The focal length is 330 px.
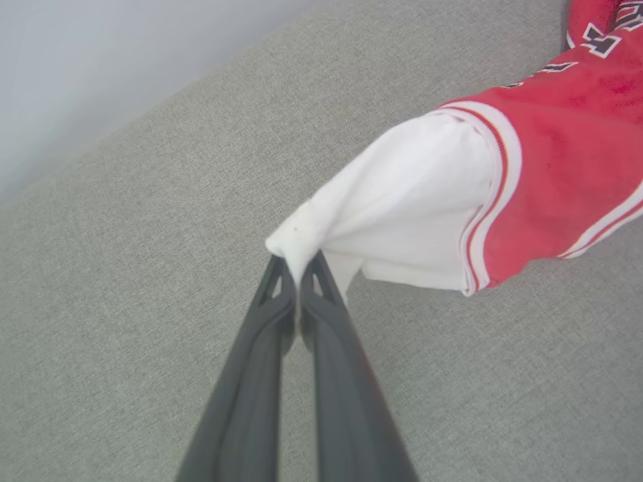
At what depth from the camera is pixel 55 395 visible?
8.88 inches

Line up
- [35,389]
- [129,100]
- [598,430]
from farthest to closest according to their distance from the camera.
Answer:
[129,100] > [35,389] > [598,430]

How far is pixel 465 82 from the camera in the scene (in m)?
0.256

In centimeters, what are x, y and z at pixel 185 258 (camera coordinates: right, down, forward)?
(-10.2, 1.3, 24.2)

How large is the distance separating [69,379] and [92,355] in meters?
0.024

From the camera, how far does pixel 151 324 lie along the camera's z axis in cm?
23.1

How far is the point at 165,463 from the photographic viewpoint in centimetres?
20.5

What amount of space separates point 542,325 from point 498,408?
57 millimetres

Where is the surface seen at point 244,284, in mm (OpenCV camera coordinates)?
(-54, 30, 230)

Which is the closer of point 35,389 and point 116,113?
point 35,389

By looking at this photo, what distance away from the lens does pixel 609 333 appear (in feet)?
0.659

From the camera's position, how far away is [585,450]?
0.190m

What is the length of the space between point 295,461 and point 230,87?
299 millimetres

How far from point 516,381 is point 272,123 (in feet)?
0.826

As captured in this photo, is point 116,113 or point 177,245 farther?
point 116,113

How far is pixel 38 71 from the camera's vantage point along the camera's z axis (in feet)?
1.160

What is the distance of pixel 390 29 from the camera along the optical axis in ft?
0.934

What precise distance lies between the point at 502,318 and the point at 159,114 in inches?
12.92

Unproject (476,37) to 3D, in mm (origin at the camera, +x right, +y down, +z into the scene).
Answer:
(130, -172, 268)

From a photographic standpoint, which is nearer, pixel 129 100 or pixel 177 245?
pixel 177 245

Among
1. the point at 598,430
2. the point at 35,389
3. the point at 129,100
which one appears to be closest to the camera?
the point at 598,430

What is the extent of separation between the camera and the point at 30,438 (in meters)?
0.220

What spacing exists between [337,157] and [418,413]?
0.594 feet
